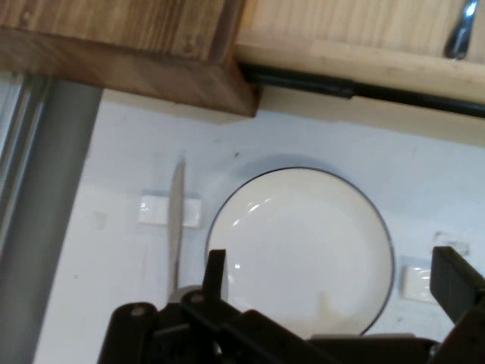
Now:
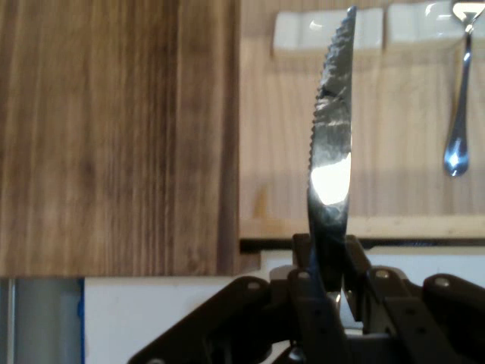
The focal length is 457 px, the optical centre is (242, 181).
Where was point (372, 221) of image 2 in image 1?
[355, 47]
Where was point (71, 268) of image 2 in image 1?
[89, 34]
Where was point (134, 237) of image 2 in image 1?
[146, 18]
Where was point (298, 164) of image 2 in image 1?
[312, 24]
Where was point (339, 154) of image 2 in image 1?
out of view
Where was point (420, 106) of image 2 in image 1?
out of view
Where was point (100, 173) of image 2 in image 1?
out of view
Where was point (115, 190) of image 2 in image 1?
out of view
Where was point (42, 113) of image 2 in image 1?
out of view
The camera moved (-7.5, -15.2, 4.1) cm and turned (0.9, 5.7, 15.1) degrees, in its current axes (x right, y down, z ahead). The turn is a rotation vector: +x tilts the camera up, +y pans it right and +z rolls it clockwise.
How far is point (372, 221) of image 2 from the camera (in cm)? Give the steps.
Same point in image 1: (355, 47)
Lens distortion: small
With the camera's turn undone = (355, 47) rotated by (-0.9, -5.7, -15.1) degrees = (271, 38)
Shift in y = 38 - 221 = -183 px
Pixels from centre = 38 - 181 = -143 px
Depth = (focal length * move down - pixels from centre * move ahead) / shift = (457 * (-15.2) - (-143) * 4.1) / (-183) = (-6946.4 - (-586.3)) / (-183) = -6360.1 / (-183) = 34.8 cm
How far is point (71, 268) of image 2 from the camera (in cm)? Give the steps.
Same point in image 1: (89, 34)
Lens distortion: small
With the camera's turn undone = (89, 34) rotated by (-0.9, -5.7, -15.1) degrees = (4, 88)
Shift in y = 88 - 268 = -180 px
Pixels from centre = 88 - 181 = -93 px
Depth = (focal length * move down - pixels from centre * move ahead) / shift = (457 * (-15.2) - (-93) * 4.1) / (-180) = (-6946.4 - (-381.3)) / (-180) = -6565.1 / (-180) = 36.5 cm
